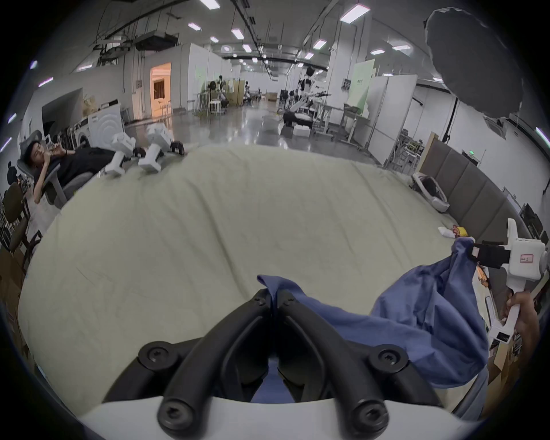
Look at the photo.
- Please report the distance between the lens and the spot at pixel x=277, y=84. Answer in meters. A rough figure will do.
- I'd estimate 4.88 m.
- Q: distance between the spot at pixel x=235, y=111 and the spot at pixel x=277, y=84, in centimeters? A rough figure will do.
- Around 207 cm, point to point.
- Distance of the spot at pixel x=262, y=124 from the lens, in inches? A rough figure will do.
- Somewhere near 140 in.
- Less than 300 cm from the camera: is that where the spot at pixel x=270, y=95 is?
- nope
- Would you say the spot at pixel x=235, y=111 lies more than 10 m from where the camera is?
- nope
